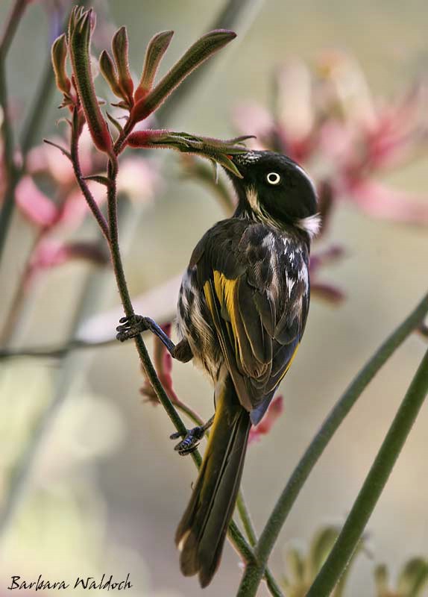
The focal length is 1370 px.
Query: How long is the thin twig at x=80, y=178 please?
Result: 4.2 cm.
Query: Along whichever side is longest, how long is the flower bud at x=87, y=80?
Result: 4.3 cm.
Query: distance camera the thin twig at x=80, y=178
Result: 42.2 cm.
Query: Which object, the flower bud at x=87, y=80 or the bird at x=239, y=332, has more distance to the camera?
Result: The bird.
